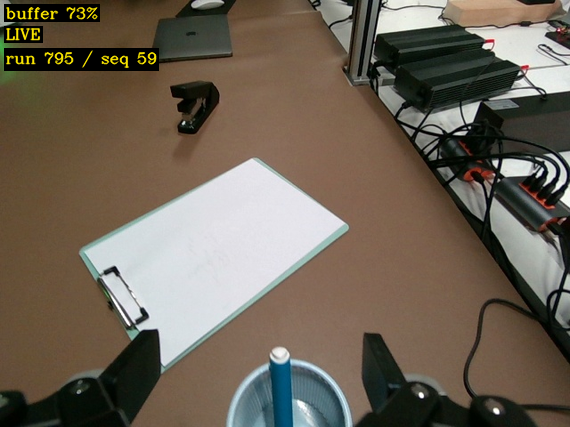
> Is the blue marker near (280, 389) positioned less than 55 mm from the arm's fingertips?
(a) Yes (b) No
(b) No
